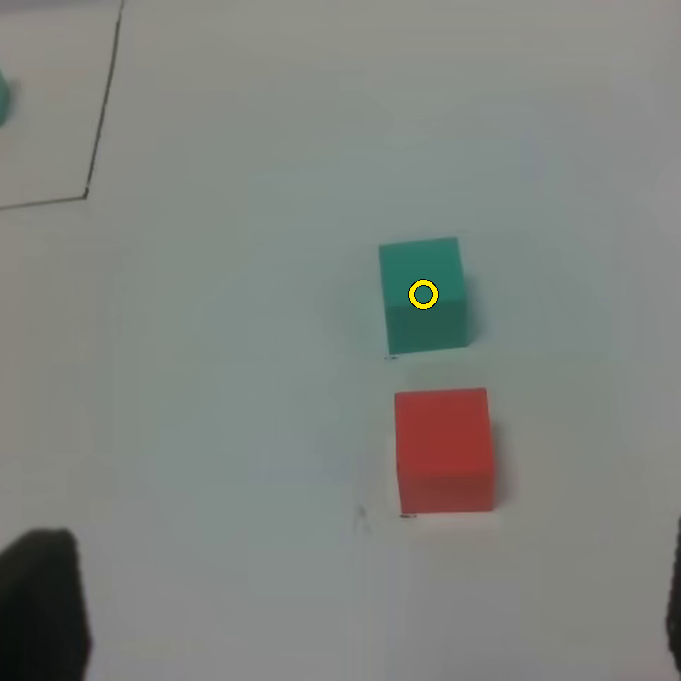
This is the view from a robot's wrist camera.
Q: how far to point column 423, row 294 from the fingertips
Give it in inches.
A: 11.1 in.
